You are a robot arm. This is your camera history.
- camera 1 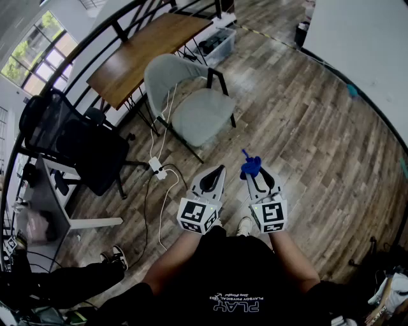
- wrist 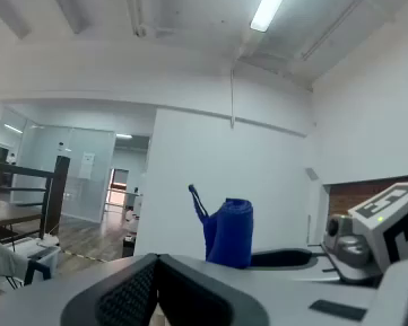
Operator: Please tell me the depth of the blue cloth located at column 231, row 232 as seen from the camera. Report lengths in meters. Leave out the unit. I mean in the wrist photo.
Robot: 0.13
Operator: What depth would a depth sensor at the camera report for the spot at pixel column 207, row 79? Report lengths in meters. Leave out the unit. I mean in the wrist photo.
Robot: 2.35
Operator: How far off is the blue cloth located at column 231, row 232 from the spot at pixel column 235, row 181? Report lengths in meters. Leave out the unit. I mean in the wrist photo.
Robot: 2.11
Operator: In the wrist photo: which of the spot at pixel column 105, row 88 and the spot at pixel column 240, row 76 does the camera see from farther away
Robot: spot at pixel column 240, row 76
